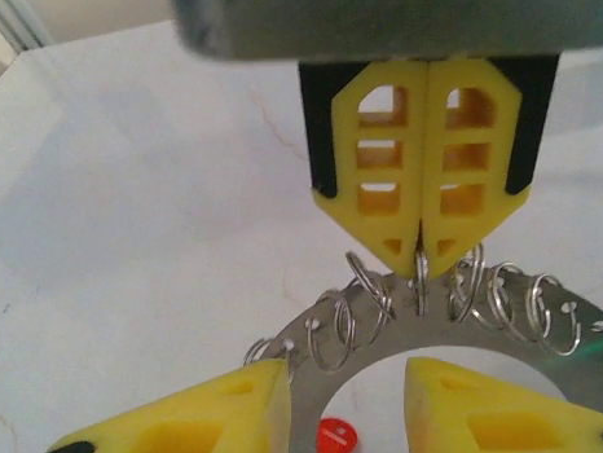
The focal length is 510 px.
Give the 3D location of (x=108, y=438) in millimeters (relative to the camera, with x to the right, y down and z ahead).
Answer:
(-25, 27, 69)

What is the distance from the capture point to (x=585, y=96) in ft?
1.119

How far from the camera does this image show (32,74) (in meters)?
0.636

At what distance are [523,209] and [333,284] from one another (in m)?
0.123

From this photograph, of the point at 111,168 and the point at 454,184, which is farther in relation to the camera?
the point at 111,168

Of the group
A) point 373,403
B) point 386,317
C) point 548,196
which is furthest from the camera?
point 548,196

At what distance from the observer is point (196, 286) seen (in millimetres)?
338

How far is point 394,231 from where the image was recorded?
12.4cm

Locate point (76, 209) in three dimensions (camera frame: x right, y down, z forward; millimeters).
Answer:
(-184, -15, 430)

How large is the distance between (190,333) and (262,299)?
0.154 ft

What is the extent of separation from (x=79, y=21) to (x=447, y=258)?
29.65 inches

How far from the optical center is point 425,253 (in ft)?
0.418

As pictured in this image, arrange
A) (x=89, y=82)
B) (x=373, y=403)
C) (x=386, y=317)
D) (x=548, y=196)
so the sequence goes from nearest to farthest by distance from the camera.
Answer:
(x=386, y=317) < (x=373, y=403) < (x=548, y=196) < (x=89, y=82)

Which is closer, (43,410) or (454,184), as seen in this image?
(454,184)

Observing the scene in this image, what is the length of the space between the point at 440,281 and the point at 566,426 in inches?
2.85

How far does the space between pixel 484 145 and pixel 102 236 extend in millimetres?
347

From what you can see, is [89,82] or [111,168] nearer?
[111,168]

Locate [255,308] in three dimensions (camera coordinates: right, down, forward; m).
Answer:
(-0.027, 0.049, 0.312)

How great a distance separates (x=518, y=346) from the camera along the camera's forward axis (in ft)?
0.463

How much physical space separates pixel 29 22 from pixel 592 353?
0.811 metres

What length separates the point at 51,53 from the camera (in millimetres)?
663

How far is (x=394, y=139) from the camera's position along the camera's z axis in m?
0.109

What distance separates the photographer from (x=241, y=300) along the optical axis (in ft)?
1.048
